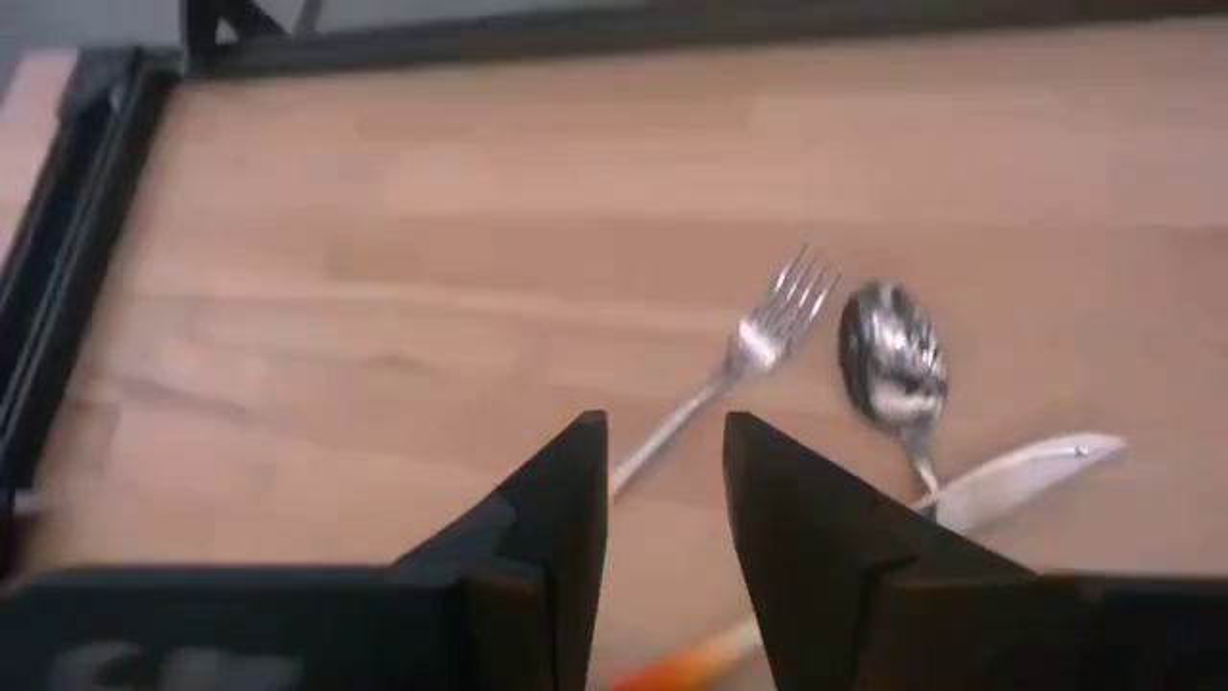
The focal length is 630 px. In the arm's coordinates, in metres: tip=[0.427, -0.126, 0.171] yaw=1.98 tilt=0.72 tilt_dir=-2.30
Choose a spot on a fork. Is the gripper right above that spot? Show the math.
Fork: pixel (739, 365)
Going straight down, the gripper lands at: (779, 495)
Offset right in the image ≈ -0.014 m
Offset up in the image ≈ 0.058 m
Image right, in the arm's axes = (cos(yaw), sin(yaw)) = (cos(1.98), sin(1.98)) = (-0.398, 0.917)
Image up, in the arm's axes = (-sin(yaw), cos(yaw)) = (-0.917, -0.398)
Move = offset right × image right + offset up × image up = -0.014 × (-0.398, 0.917) + 0.058 × (-0.917, -0.398) = (-0.048, -0.036) m
Goal = tip + move = (0.427, -0.126) + (-0.048, -0.036) = (0.379, -0.162) m
Length of the move = √((-0.048)² + (-0.036)²) = 0.060 m
Lined up (within 0.02 m)? 0.060 ≥ 0.02, so no
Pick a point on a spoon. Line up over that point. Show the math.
Spoon: pixel (887, 361)
Going straight down, the gripper lands at: (779, 495)
Offset right in the image ≈ 0.047 m
Offset up in the image ≈ 0.051 m
Image right, in the arm's axes = (cos(yaw), sin(yaw)) = (cos(1.98), sin(1.98)) = (-0.398, 0.917)
Image up, in the arm's axes = (-sin(yaw), cos(yaw)) = (-0.917, -0.398)
Move = offset right × image right + offset up × image up = 0.047 × (-0.398, 0.917) + 0.051 × (-0.917, -0.398) = (-0.065, 0.023) m
Goal = tip + move = (0.427, -0.126) + (-0.065, 0.023) = (0.362, -0.103) m
Length of the move = √((-0.065)² + 0.023²) = 0.069 m
Already lined up (within 0.02 m)? 0.069 ≥ 0.02, so no
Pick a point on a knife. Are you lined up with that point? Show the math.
Knife: pixel (1015, 471)
Going straight down, the gripper lands at: (779, 495)
Offset right in the image ≈ 0.091 m
Offset up in the image ≈ 0.008 m
Image right, in the arm's axes = (cos(yaw), sin(yaw)) = (cos(1.98), sin(1.98)) = (-0.398, 0.917)
Image up, in the arm's axes = (-sin(yaw), cos(yaw)) = (-0.917, -0.398)
Move = offset right × image right + offset up × image up = 0.091 × (-0.398, 0.917) + 0.008 × (-0.917, -0.398) = (-0.044, 0.080) m
Goal = tip + move = (0.427, -0.126) + (-0.044, 0.080) = (0.383, -0.046) m
Length of the move = √((-0.044)² + 0.080²) = 0.091 m
Lined up (within 0.02 m)? 0.091 ≥ 0.02, so no
